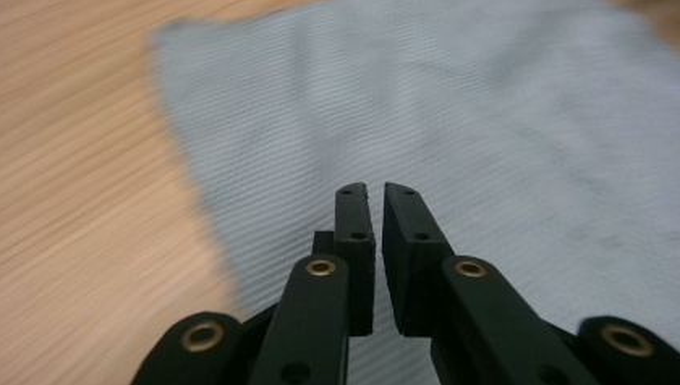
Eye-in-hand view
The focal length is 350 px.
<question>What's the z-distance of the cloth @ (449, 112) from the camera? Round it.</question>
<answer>Approx. 21 centimetres.</answer>
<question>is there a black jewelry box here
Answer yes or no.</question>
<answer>No.</answer>
